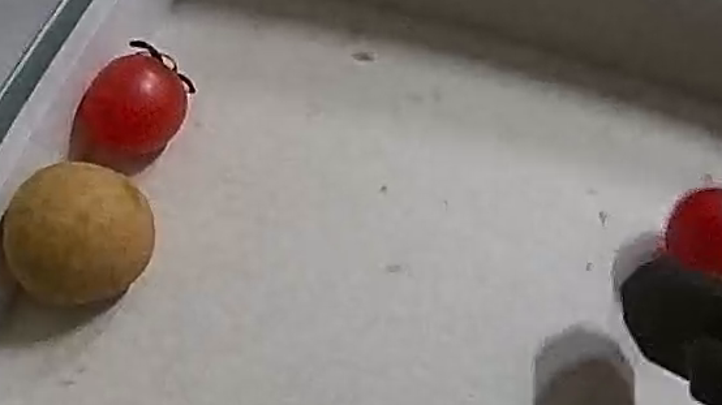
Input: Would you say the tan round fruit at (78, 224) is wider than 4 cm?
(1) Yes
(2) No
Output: (2)
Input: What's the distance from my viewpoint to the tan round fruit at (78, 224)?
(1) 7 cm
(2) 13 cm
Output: (2)
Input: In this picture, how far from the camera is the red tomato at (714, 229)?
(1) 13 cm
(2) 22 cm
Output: (1)
